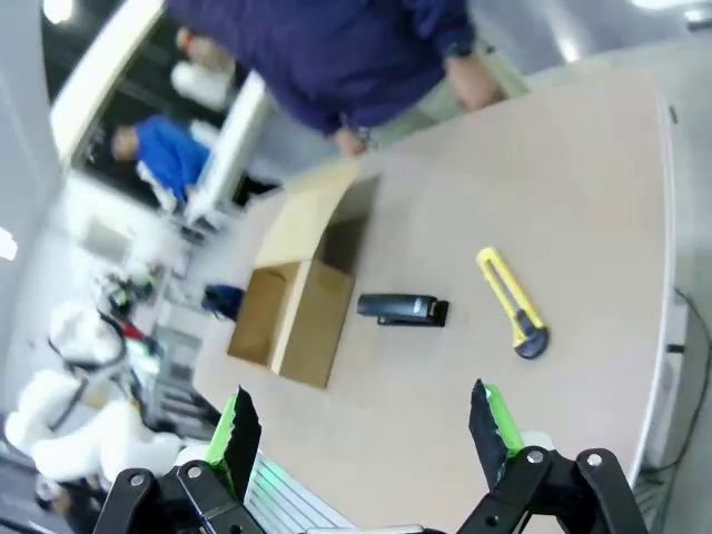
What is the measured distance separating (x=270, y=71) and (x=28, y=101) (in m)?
3.49

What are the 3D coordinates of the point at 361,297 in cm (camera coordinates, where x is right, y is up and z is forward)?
(0.5, -2.8, 53.7)

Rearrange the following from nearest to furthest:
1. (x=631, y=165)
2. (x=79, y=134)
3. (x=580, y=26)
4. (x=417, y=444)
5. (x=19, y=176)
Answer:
1. (x=631, y=165)
2. (x=417, y=444)
3. (x=580, y=26)
4. (x=19, y=176)
5. (x=79, y=134)

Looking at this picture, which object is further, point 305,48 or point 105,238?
point 105,238

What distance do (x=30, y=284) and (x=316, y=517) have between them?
5.94 meters

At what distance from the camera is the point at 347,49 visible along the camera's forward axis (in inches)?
24.78

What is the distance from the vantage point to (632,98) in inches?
13.83

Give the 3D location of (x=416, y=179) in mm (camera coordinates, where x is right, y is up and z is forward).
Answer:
(94, 152, 620)

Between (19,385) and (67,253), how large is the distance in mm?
2114

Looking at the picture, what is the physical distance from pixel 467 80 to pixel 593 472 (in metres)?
0.70

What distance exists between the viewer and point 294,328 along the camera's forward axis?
59.0cm

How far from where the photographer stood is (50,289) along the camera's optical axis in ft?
15.25

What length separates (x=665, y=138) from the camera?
311mm

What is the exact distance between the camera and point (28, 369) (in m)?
4.34

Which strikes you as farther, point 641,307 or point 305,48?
point 305,48

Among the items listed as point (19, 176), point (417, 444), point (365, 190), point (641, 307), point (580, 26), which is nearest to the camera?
point (641, 307)

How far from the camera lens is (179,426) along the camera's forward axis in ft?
7.46

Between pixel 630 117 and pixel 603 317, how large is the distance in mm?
228

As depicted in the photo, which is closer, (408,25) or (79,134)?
(408,25)

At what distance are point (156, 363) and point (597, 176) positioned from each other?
8.130 feet

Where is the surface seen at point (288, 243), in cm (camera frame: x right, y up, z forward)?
(-12.2, 5.9, 71.4)

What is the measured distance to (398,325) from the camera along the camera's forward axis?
0.54 metres

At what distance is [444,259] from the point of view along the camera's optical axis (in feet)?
1.68
